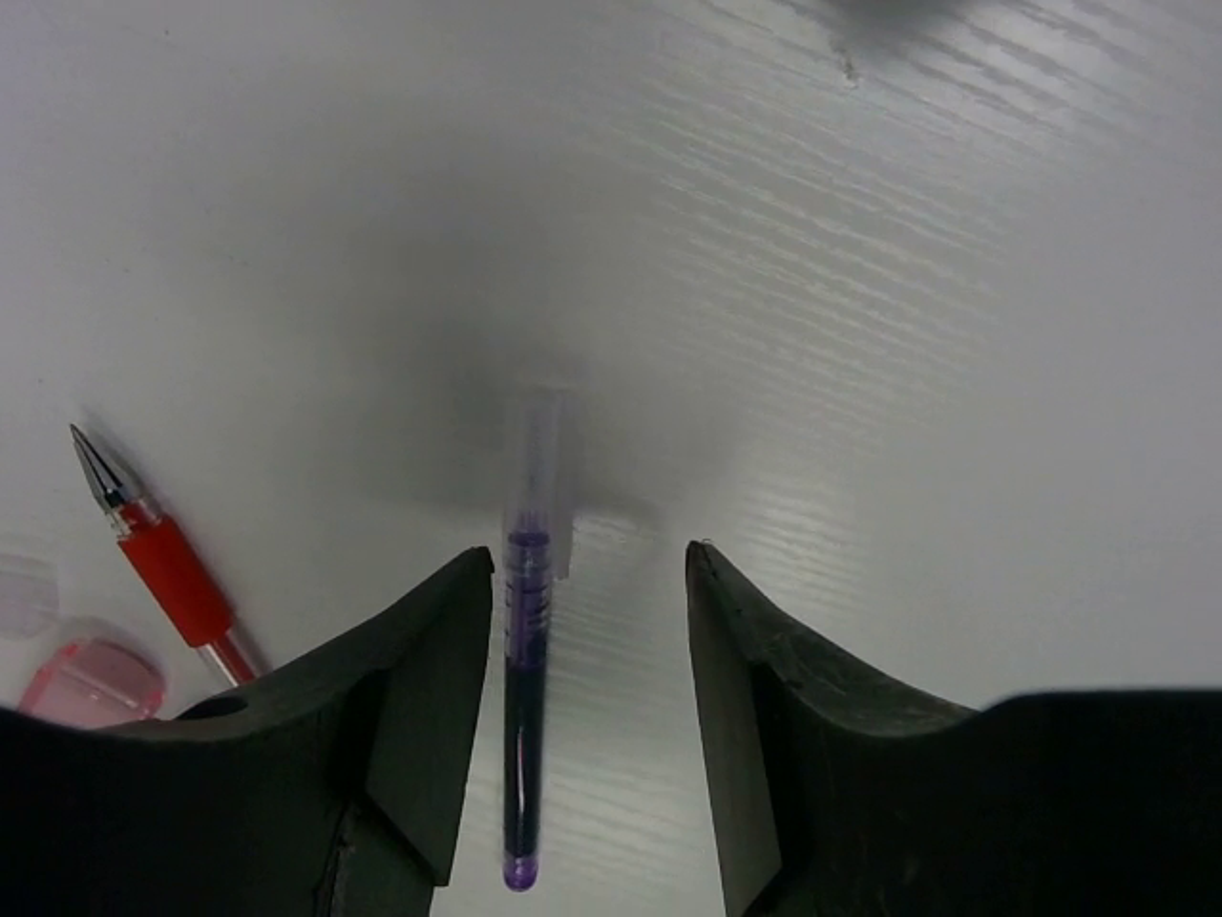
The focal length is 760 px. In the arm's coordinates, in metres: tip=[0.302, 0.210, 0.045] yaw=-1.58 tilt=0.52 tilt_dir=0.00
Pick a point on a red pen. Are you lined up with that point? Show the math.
Red pen: at (155, 543)
Where the gripper would land: (591, 522)
Gap right in the image ≈ -0.094 m
Gap up in the image ≈ -0.002 m
Image right, in the arm's axes = (cos(yaw), sin(yaw)) = (cos(-1.58), sin(-1.58)) = (-0.009, -1.000)
Image up, in the arm's axes = (-sin(yaw), cos(yaw)) = (1.000, -0.009)
Move = gap right × image right + gap up × image up = -0.094 × (-0.009, -1.000) + (-0.002) × (1.000, -0.009) = (-0.001, 0.094) m
New position = tip + move = (0.302, 0.210) + (-0.001, 0.094) = (0.301, 0.304) m
Distance to move = √((-0.001)² + 0.094²) = 0.094 m
Lined up (within 0.02 m)? 0.094 ≥ 0.02, so no
